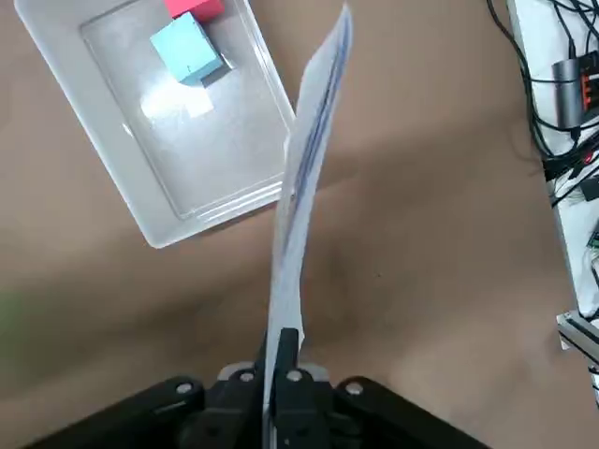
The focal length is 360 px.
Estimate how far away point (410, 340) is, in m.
0.643
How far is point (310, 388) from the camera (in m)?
0.103
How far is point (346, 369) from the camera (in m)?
0.656
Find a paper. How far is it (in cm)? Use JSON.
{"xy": [309, 139], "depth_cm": 12.0}
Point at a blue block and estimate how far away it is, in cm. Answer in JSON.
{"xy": [182, 44], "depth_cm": 44.3}
